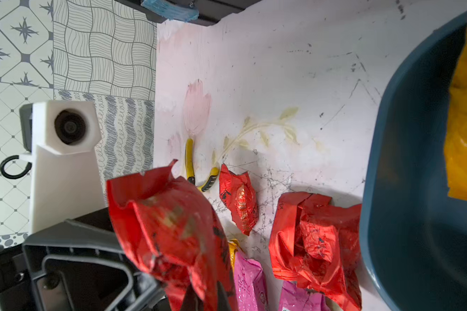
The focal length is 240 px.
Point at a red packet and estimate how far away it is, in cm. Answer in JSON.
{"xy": [236, 191], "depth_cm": 31.4}
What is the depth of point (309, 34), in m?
0.258
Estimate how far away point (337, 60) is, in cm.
23.2
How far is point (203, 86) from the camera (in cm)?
45.2
